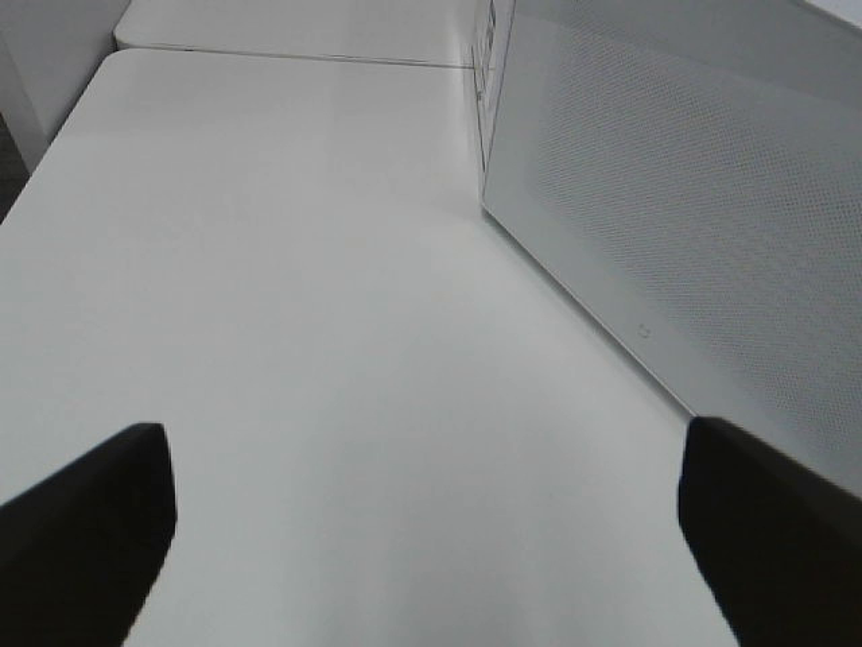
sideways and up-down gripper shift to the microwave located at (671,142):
12.9 centimetres right and 2.3 centimetres up
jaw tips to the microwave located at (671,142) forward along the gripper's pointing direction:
24.7 centimetres
